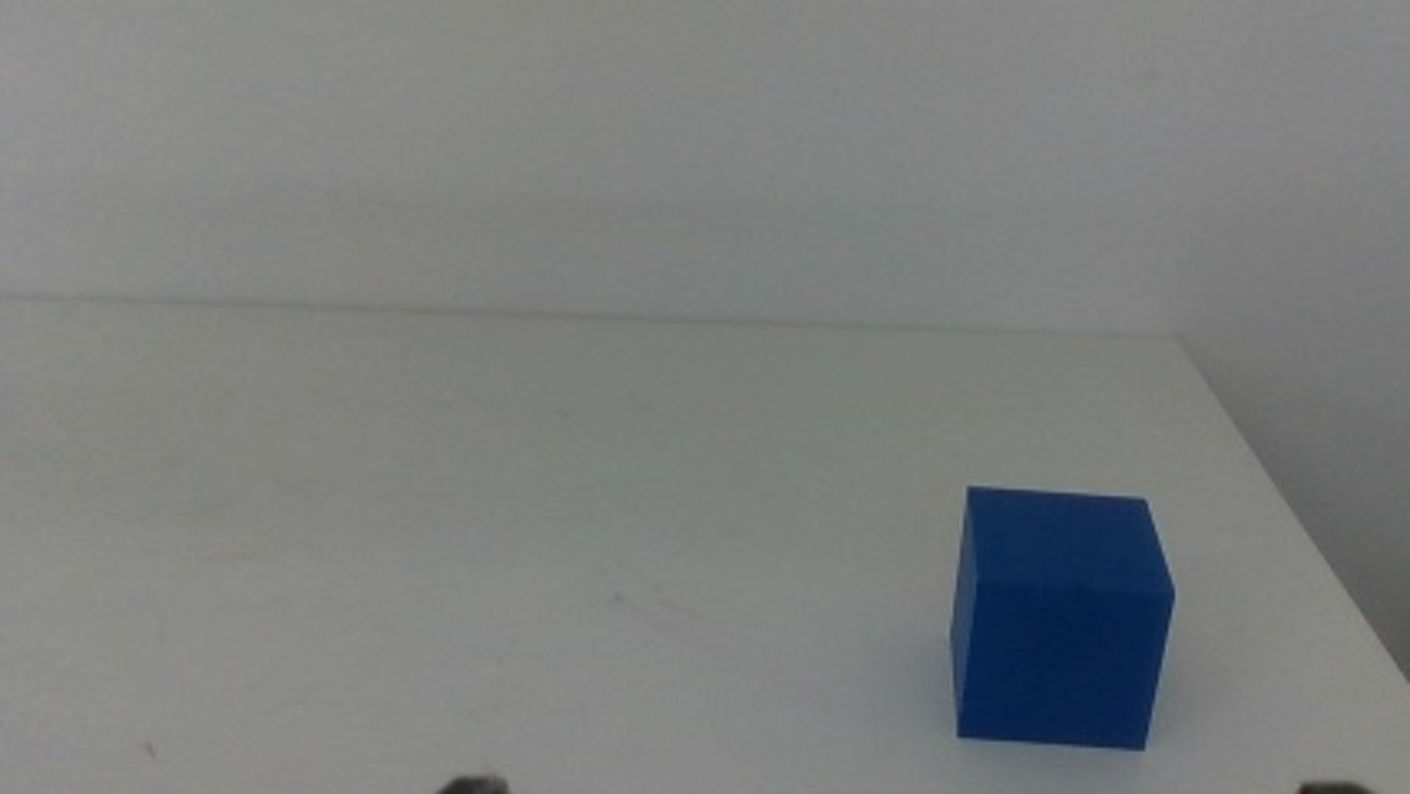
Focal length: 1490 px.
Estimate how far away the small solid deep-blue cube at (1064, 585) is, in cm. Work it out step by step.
Real size ~ 6.7 cm
Opposite edges: (1054, 743), (1071, 496)
Apparent size = sqrt((1071 - 1054)**2 + (743 - 496)**2) = 248 px
Distance from the camera = focal length * real size / apparent size = 1490 * 6.7 / 248 = 40.3 cm
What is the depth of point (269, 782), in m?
0.364
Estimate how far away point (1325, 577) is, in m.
0.483
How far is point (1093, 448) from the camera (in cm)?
55.9
